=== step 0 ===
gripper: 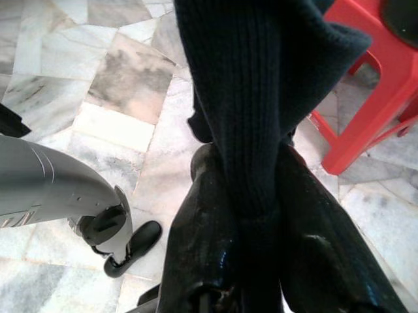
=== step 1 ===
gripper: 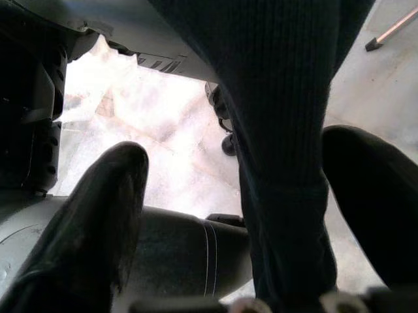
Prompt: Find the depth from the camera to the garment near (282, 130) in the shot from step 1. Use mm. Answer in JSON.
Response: {"answer_mm": 60}

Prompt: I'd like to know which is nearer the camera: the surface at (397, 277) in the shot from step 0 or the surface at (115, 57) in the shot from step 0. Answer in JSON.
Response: {"answer": "surface at (397, 277) in the shot from step 0"}

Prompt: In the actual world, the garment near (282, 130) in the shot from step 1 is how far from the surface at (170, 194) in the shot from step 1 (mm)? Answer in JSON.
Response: {"answer_mm": 796}

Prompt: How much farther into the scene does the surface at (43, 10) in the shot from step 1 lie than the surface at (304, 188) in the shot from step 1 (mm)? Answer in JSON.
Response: {"answer_mm": 144}

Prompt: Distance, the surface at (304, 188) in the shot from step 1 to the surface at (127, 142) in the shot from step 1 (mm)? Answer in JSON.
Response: {"answer_mm": 64}

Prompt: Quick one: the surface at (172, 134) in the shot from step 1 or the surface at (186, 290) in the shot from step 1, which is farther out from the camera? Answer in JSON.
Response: {"answer": "surface at (172, 134) in the shot from step 1"}

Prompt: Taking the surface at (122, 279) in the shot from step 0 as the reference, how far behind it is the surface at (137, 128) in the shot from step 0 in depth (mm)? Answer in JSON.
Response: {"answer_mm": 202}

